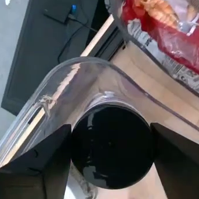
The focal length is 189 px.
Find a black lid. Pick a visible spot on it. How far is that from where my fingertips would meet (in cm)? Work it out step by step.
Where the fingertips would meet: at (108, 130), depth ≈ 11.0 cm
Black lid: at (110, 147), depth ≈ 9.3 cm
Ahead = object depth − fingertip depth = 9.3 − 11.0 = -1.7 cm
Right of the fingertips ≈ -0.1 cm
Down from the fingertips ≈ 0.6 cm
Distance = √(ahead² + right² + down²) = √((-1.7)² + (-0.1)² + 0.6²) = 1.8 cm
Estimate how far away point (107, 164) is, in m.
0.094
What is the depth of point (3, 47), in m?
1.005
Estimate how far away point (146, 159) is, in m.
0.090
